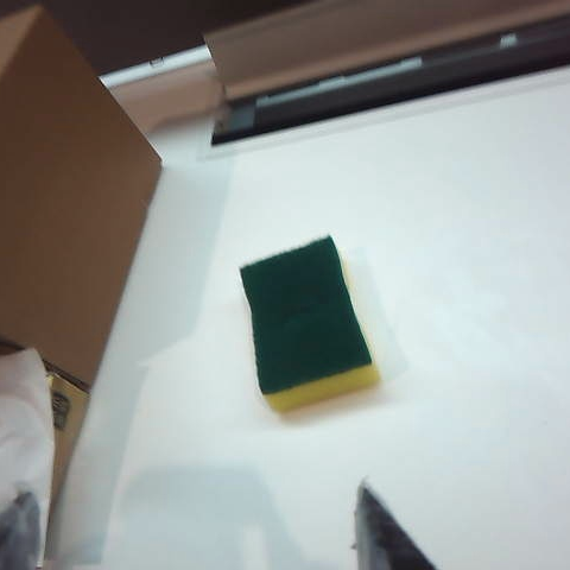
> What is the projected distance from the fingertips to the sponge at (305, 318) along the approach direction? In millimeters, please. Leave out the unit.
221
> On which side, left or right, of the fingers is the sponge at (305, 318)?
right
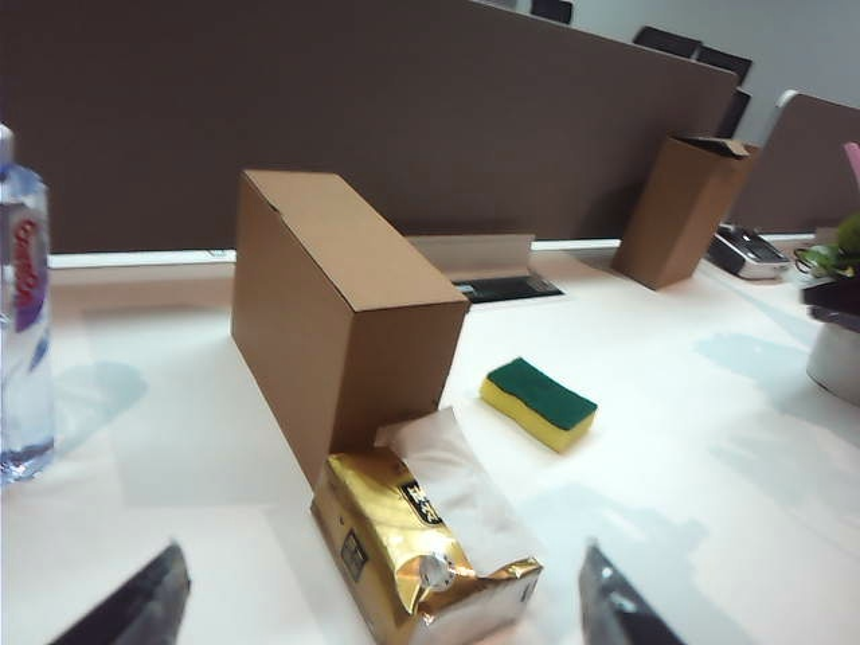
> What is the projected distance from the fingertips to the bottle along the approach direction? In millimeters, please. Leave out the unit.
246
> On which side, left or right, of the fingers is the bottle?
left
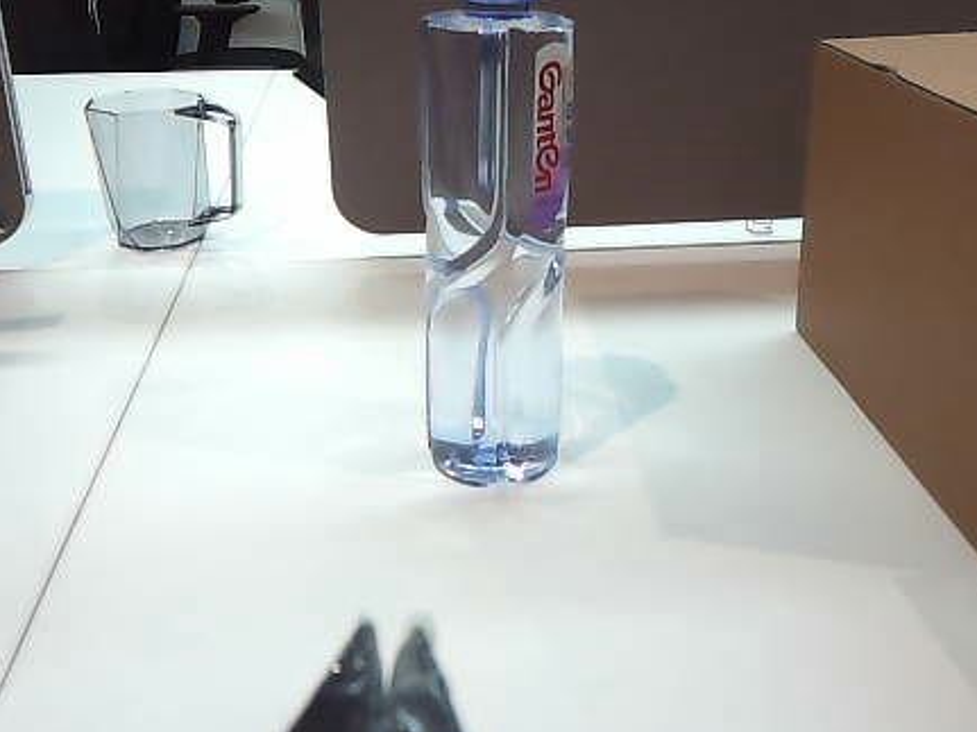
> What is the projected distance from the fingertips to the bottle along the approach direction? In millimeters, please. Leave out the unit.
311
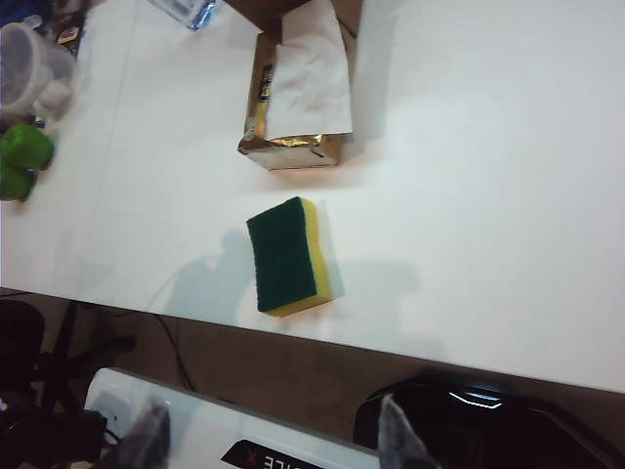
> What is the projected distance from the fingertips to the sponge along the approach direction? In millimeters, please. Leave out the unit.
291
